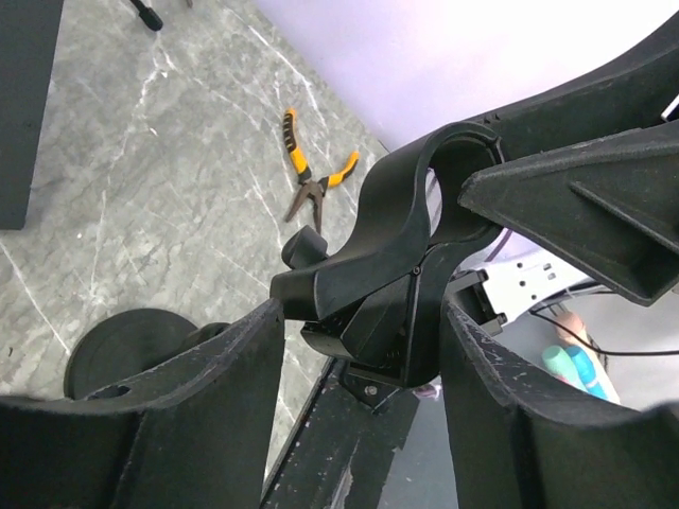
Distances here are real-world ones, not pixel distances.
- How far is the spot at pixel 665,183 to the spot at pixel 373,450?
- That's roughly 16.6in.
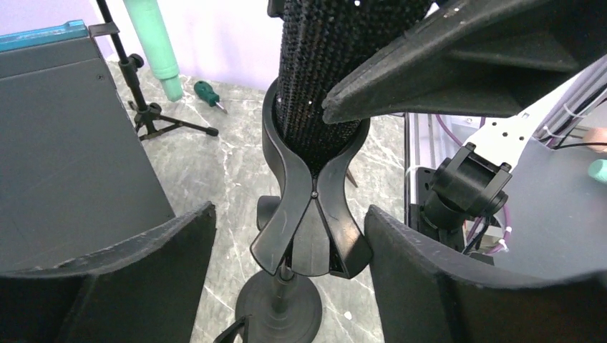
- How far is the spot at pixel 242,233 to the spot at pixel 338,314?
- That's roughly 7.0in.
